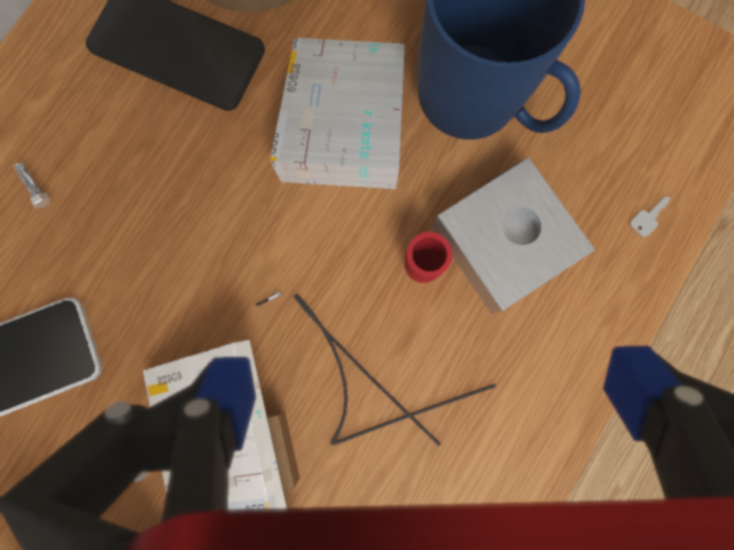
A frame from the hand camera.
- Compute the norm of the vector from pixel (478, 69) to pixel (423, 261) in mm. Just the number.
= 157
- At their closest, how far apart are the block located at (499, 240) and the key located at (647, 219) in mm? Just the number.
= 53
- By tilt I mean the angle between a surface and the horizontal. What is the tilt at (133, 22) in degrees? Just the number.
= 0
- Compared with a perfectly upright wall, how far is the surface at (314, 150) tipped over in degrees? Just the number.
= 69
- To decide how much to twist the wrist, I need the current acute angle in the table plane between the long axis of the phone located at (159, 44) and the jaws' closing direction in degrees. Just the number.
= 26
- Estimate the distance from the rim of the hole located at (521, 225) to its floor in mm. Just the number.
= 16
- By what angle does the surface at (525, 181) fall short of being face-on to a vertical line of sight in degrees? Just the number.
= 0
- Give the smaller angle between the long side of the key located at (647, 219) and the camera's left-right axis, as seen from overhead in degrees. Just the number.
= 44
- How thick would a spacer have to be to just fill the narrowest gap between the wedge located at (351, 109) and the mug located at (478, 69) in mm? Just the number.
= 12
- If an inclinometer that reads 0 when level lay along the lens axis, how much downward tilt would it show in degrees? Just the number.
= 82
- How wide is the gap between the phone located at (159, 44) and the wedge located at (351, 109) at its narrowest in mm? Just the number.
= 24
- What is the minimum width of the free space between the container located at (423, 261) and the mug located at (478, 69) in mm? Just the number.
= 93
